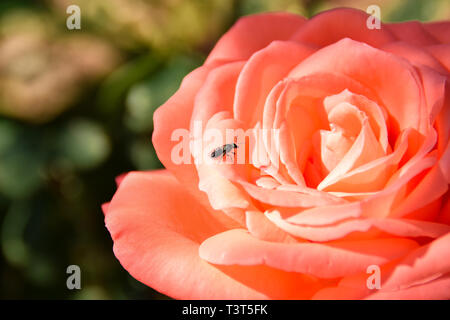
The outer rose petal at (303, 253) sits 172 mm from the camera.
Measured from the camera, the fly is 187 mm away.
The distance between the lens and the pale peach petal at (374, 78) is 191 mm.
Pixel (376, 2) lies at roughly 242 mm from the camera.
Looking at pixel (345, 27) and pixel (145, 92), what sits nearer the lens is pixel (345, 27).
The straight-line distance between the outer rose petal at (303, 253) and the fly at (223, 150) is 32 mm.
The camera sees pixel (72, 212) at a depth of 245 mm.
